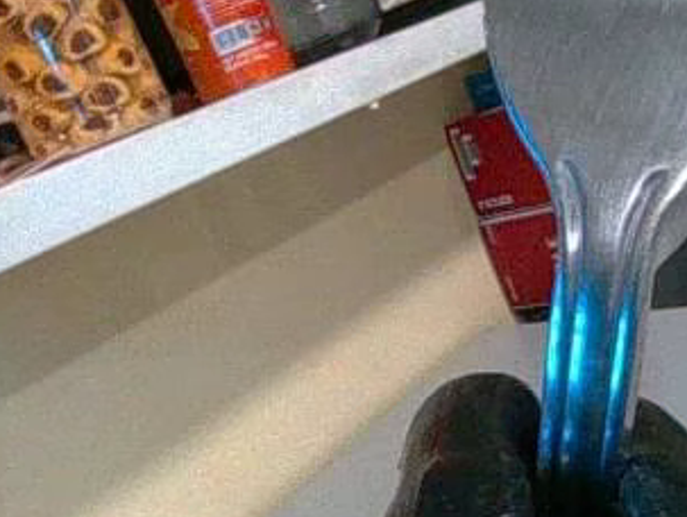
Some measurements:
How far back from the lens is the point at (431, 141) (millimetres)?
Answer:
928 millimeters.
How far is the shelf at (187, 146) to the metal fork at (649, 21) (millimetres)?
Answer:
434 millimeters.
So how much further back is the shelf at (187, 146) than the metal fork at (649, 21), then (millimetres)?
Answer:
417 millimeters.
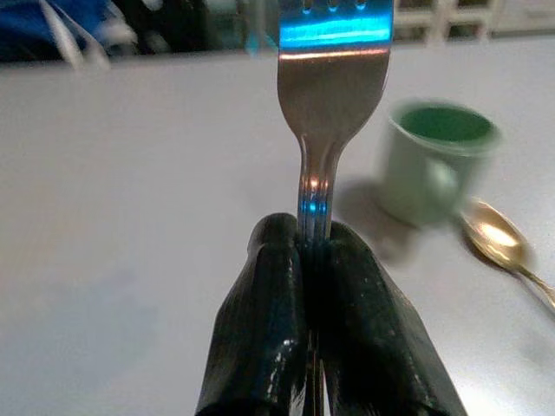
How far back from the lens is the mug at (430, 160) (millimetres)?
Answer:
248 millimeters.
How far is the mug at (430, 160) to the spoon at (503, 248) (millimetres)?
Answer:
88 millimeters.
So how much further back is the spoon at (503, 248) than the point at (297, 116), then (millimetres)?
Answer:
164 millimeters.
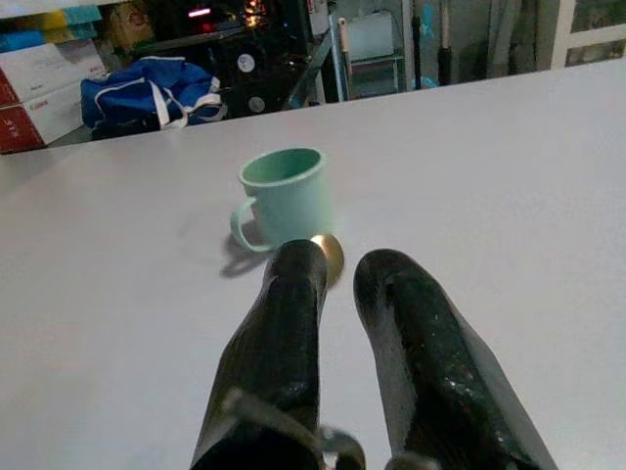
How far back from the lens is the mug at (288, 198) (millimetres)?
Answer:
329 millimeters.
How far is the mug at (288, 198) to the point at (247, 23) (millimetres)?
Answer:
1128 millimeters.
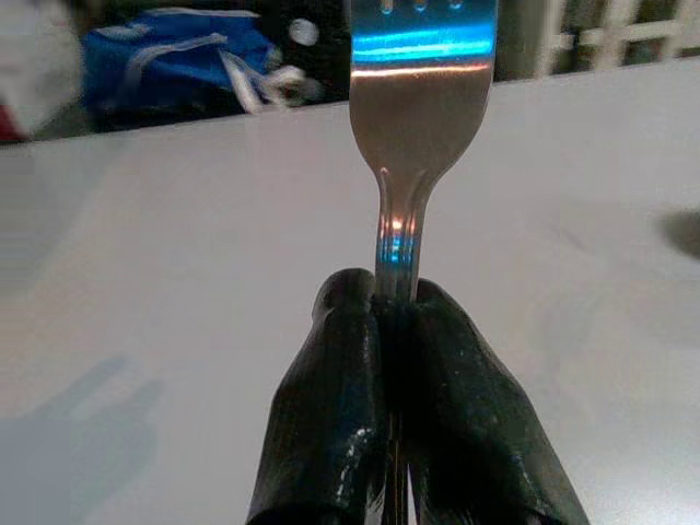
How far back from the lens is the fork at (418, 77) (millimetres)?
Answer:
95 millimeters.
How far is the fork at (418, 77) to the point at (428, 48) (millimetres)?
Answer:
6 millimeters.
